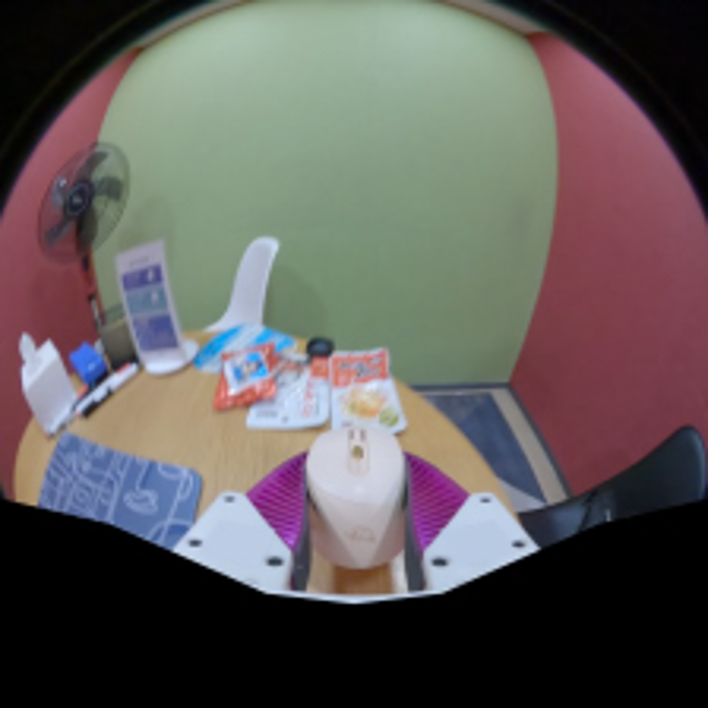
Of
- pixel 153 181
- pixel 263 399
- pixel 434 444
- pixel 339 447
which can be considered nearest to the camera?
pixel 339 447

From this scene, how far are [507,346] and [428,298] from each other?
1.885ft

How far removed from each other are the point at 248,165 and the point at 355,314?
0.797 m

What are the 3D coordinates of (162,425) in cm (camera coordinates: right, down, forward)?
(-24.4, 9.2, 28.0)

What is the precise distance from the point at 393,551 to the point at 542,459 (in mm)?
1406

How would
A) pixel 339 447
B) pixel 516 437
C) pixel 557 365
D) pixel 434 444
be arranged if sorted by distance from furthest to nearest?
pixel 516 437, pixel 557 365, pixel 434 444, pixel 339 447

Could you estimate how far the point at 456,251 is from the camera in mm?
1077

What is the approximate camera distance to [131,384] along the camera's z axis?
1.096 feet

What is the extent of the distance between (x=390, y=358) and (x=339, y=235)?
63.4 cm

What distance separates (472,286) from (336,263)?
24.46 inches

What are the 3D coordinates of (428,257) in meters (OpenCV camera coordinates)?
(0.311, -0.402, 1.091)

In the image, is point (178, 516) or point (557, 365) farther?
point (557, 365)

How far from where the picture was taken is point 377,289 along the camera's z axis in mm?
1157

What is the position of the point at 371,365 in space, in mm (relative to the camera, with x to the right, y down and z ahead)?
(24, 17, 390)

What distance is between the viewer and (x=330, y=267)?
1.094 m

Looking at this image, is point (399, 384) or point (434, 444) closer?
point (434, 444)

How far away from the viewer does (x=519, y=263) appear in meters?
1.107

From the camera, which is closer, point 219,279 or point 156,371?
point 156,371

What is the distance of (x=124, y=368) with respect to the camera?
0.341 meters

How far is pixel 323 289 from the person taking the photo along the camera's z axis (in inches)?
44.99

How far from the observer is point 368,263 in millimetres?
1096

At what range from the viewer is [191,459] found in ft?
0.809

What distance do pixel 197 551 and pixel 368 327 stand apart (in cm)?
121.0
